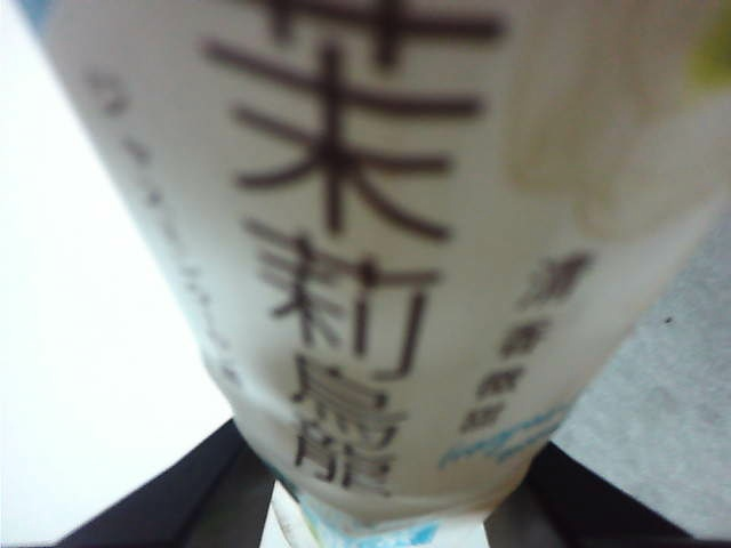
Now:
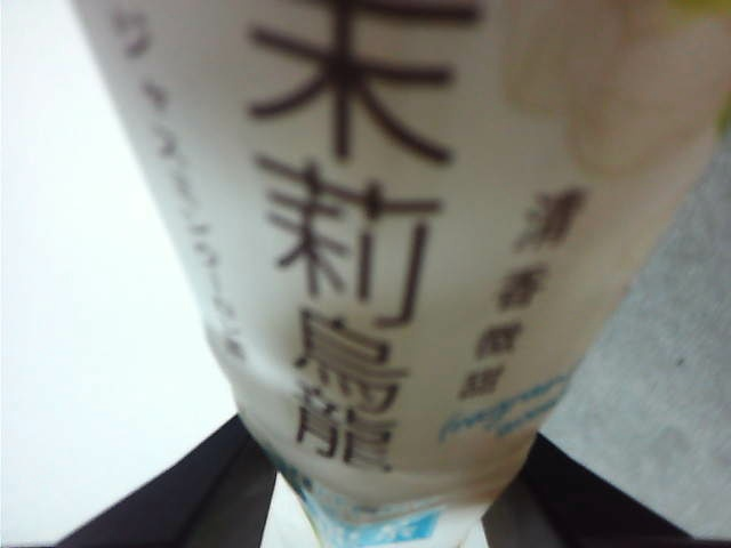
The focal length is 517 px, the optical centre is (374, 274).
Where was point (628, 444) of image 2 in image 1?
[614, 411]
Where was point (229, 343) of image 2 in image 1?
moved
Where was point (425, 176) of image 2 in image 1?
moved
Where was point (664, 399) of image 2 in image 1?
[651, 361]
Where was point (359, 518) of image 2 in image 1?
moved
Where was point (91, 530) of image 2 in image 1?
on the gripper
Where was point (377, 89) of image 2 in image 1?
moved
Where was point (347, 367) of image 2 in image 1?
moved
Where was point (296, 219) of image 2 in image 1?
moved
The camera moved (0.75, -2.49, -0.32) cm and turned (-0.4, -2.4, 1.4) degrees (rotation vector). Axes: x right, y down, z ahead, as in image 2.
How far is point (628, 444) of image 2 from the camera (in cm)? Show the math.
Match in image 1: (614, 411)
Lens distortion: small
With the camera's turn undone = (614, 411) rotated by (0.4, 2.4, -1.4) degrees = (644, 404)
Disparity in y = 404 - 444 = -40 px
Pixels from centre = 404 - 274 = 130 px
Depth = (focal length · move down - pixels from centre · move ahead) / disparity = (517 · (-2.49) - 130 · (-0.32)) / (-40) = (-1287.33 - (-41.6)) / (-40) = -1245.73 / (-40) = 31.1 cm
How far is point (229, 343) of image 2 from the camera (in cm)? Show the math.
Match in image 1: it moved, so can't triangulate
Depth by eye ≈ 5.2 cm
